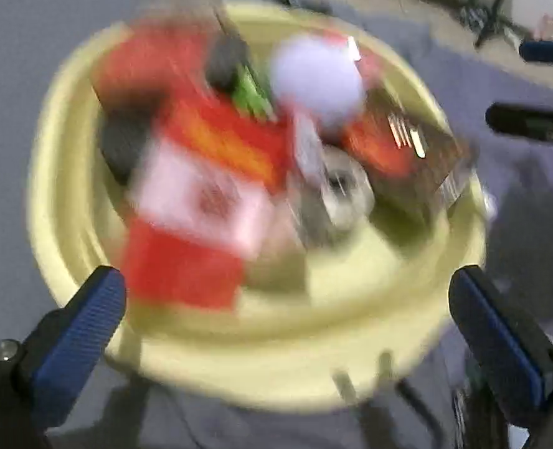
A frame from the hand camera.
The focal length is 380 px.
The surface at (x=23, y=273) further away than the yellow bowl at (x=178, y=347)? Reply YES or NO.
YES

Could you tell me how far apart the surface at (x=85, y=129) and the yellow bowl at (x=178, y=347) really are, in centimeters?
15.4

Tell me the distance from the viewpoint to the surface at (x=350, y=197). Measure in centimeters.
21.0

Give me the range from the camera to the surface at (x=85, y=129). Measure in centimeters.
22.0

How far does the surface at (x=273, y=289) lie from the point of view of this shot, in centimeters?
20.4

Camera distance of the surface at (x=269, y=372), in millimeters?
153

